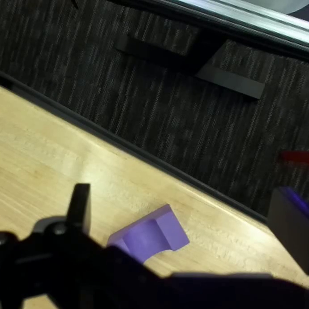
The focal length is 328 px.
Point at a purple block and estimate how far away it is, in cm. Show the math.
Location: (164, 226)
Edge pixels: (136, 220), (155, 254)
Apparent size = √((155 - 136)² + (254 - 220)²) = 39 px
Real size ≈ 4.0 cm
Distance = focal length · real size / apparent size = 328 · 4.0 / 39 = 33.6 cm
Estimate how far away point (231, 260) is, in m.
0.360
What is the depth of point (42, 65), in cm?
135.8
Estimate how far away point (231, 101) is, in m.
1.329
